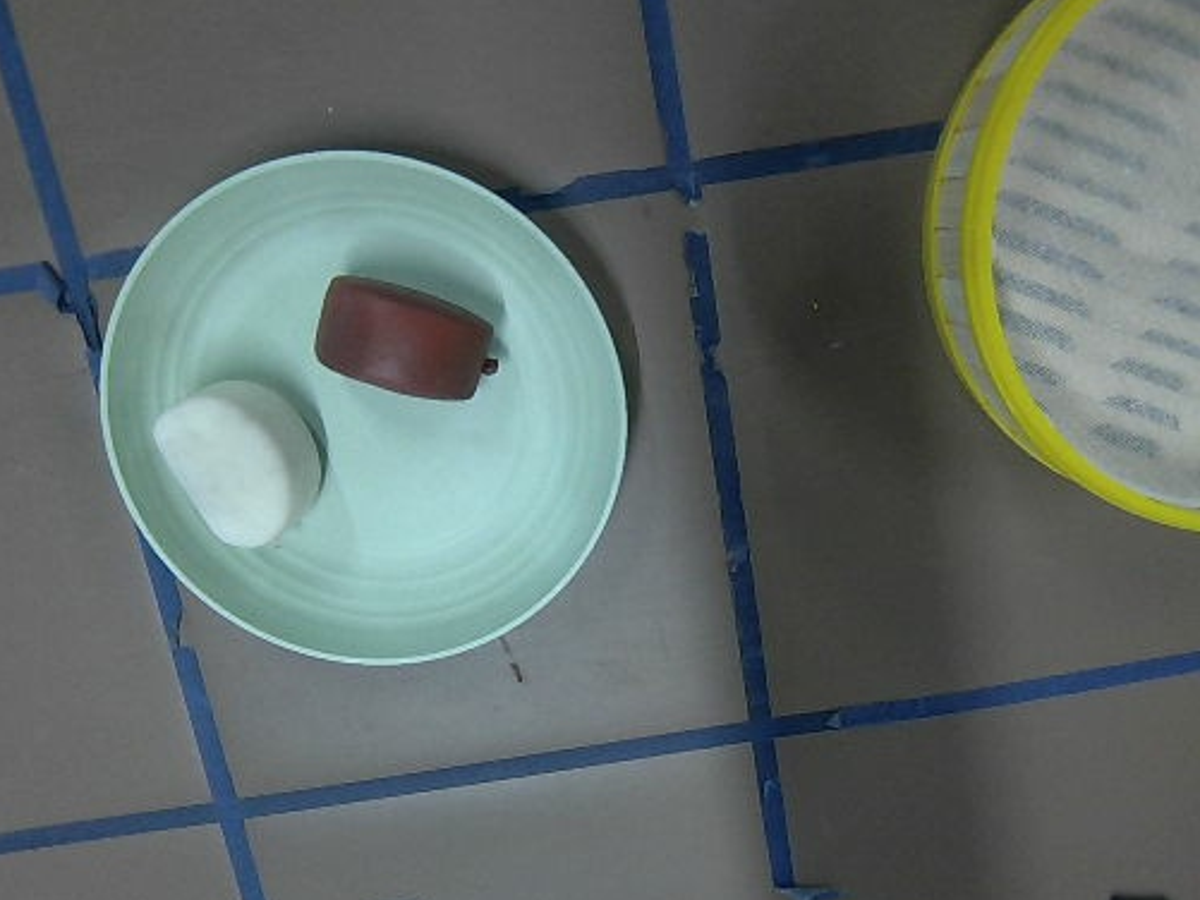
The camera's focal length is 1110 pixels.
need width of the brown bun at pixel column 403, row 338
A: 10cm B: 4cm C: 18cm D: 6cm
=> B
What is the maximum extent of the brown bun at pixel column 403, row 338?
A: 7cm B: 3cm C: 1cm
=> A
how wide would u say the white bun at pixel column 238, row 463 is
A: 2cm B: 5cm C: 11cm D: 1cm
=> B
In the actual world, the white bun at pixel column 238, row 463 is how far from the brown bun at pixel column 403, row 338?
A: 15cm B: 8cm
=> B
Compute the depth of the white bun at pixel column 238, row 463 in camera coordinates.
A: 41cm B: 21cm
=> A
